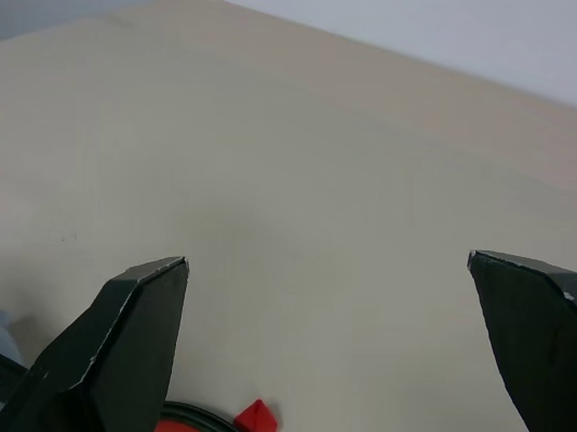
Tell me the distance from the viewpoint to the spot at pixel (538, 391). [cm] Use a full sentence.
The range from the camera to the spot at pixel (538, 391) is 7.5 centimeters.
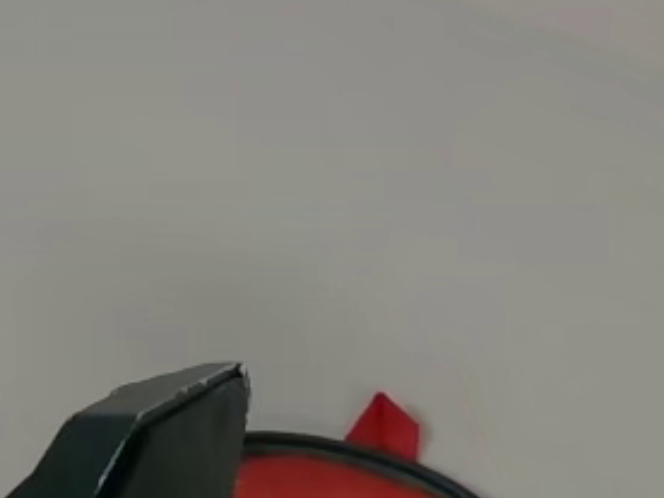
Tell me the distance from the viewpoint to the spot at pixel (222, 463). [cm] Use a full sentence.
The range from the camera to the spot at pixel (222, 463) is 9.7 centimeters.
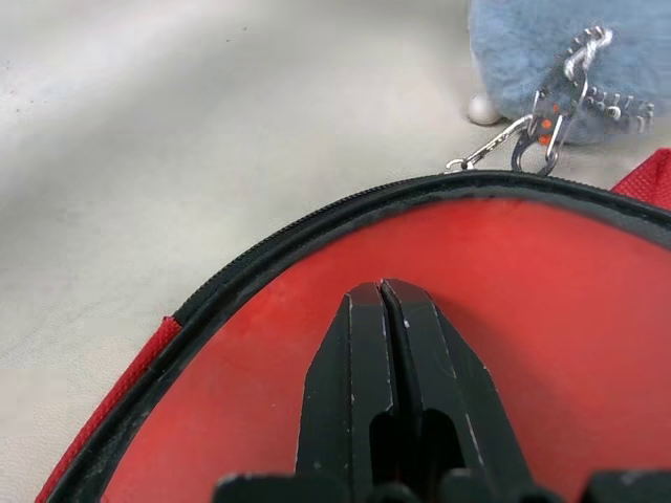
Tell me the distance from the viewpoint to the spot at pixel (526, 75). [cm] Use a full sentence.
The range from the camera to the spot at pixel (526, 75) is 13.1 centimeters.
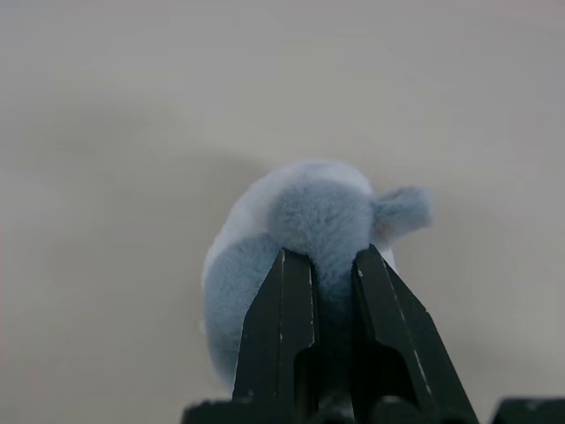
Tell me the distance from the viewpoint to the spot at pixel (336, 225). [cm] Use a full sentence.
The range from the camera to the spot at pixel (336, 225) is 7.7 centimeters.
